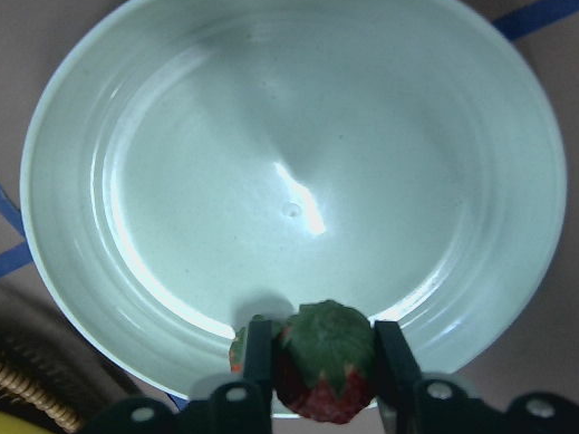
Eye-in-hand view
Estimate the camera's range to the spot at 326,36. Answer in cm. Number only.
17.1
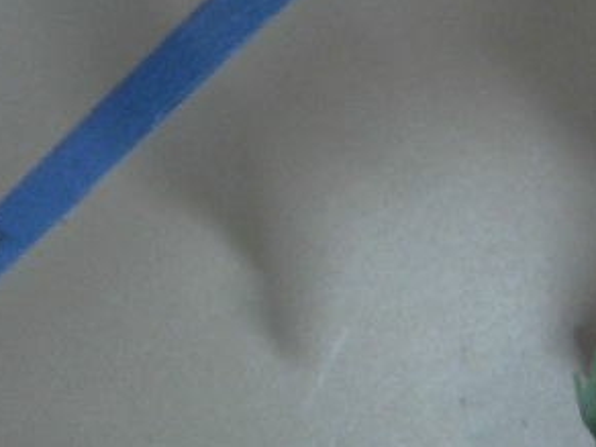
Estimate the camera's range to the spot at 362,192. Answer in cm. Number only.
16.9
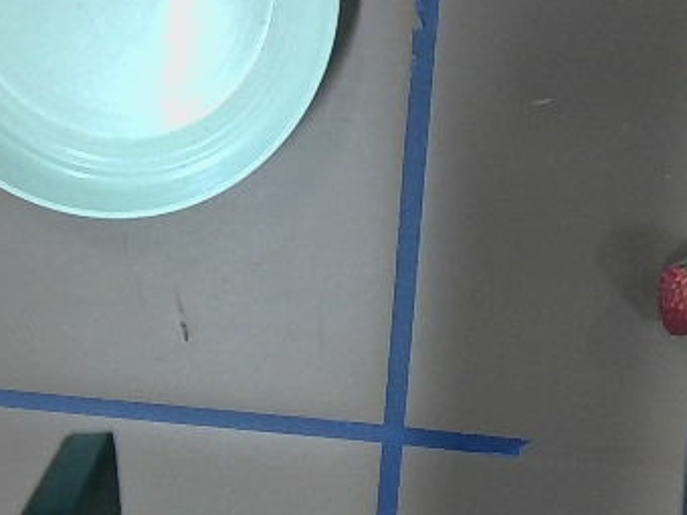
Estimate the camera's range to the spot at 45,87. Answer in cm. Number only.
40.4
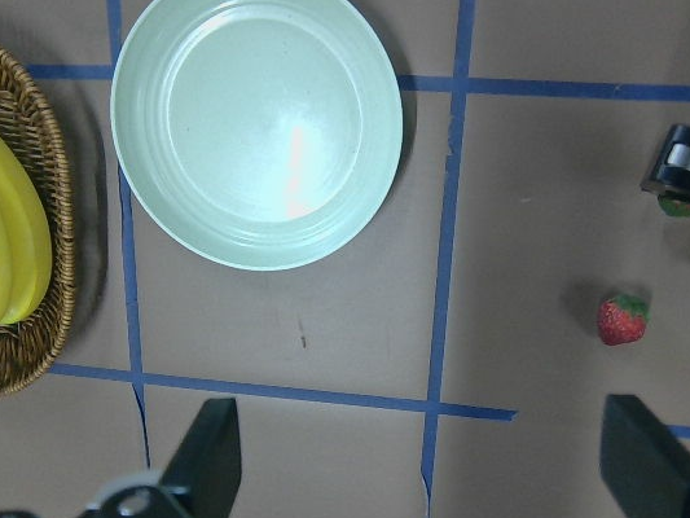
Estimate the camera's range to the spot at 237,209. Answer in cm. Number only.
43.4
